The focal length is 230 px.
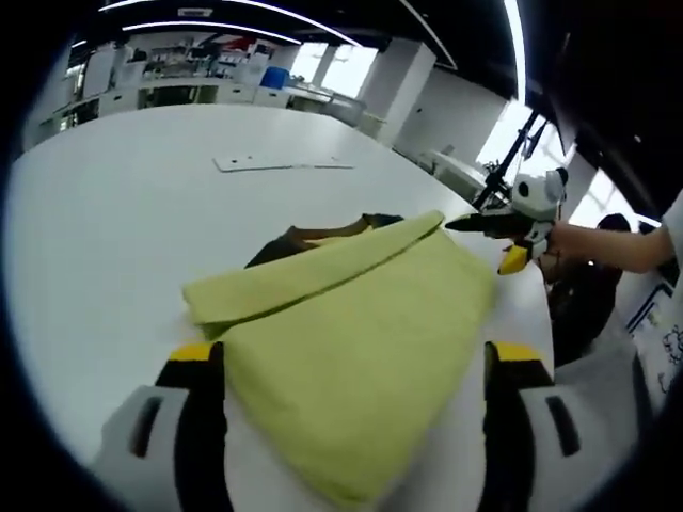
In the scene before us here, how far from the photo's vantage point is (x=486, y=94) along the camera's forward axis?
10.759 feet

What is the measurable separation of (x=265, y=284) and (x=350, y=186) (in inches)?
11.04

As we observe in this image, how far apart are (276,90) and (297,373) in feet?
8.300

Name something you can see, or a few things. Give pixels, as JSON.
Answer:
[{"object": "white desk", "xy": [107, 213]}]

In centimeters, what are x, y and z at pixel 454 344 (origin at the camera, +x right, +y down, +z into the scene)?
(10.3, 9.5, 19.6)

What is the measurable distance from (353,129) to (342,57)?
5.829 meters

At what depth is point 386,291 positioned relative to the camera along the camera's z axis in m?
0.217

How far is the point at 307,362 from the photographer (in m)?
0.133

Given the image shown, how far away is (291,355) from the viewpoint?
13.2 cm

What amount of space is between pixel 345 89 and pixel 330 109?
3335mm

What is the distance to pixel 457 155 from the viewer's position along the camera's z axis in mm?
4167

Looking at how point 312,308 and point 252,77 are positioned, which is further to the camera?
point 252,77

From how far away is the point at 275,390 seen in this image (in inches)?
4.34

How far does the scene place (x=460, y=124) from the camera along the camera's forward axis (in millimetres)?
3890

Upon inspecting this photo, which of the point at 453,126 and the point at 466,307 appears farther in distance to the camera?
the point at 453,126

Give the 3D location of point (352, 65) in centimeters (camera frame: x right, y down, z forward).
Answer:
(2.9, -477.0, 437.3)

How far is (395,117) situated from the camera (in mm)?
3878

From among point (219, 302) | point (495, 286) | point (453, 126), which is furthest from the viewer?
point (453, 126)
